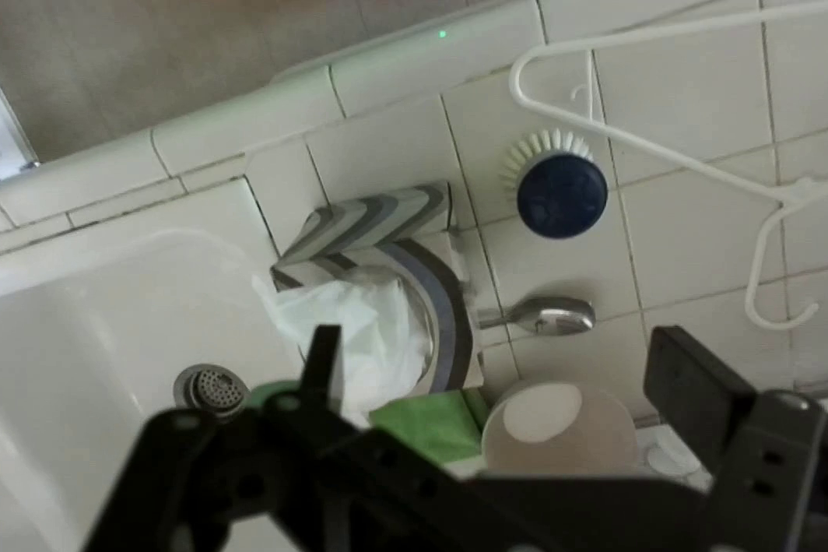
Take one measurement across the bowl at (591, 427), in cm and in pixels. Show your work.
True span ≈ 12.1 cm
Edge pixels: (484, 428), (635, 428)
Span in the image = 635 − 484 = 151 px
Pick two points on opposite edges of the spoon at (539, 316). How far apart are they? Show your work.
True span ≈ 7.7 cm
Edge pixels: (499, 316), (594, 316)
Span in the image = 594 − 499 = 95 px
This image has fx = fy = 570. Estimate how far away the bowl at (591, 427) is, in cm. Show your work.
Distance = focal length × true span ÷ span in the image = 570 × 12.1 ÷ 151 = 45.7 cm
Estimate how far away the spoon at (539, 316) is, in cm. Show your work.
Distance = focal length × true span ÷ span in the image = 570 × 7.7 ÷ 95 = 46.2 cm
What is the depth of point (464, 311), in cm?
34.9
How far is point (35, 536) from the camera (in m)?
0.697
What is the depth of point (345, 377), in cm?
29.7
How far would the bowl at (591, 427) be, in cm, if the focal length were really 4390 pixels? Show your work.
Distance = focal length × true span ÷ span in the image = 4390 × 12.1 ÷ 151 = 351.8 cm
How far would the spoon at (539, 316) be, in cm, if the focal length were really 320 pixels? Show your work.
Distance = focal length × true span ÷ span in the image = 320 × 7.7 ÷ 95 = 25.9 cm
